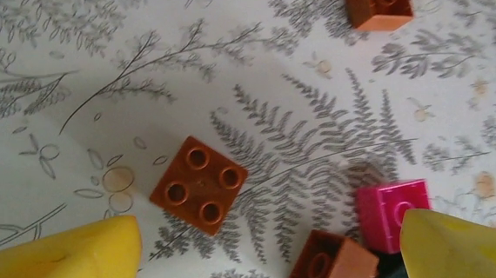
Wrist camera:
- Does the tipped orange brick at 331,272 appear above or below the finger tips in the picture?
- In the picture, the tipped orange brick at 331,272 is below the finger tips.
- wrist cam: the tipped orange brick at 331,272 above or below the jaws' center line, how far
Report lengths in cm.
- 5.2 cm down.
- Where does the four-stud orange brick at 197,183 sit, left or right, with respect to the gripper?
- That's left.
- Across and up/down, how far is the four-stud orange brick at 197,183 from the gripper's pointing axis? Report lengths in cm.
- Shift 3.0 cm left and 2.0 cm down.
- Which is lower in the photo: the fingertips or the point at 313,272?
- In the photo, the point at 313,272 appears lower than the fingertips.
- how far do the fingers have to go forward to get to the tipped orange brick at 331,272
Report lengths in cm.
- About 2.7 cm, forward only.
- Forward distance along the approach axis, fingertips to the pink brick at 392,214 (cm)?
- Approx. 6.0 cm.
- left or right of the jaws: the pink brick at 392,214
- Right, as far as I can tell.
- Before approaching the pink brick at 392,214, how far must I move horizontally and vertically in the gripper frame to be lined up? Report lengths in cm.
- Move 6.3 cm right and 5.1 cm down.
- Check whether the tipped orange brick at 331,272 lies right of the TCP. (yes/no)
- yes
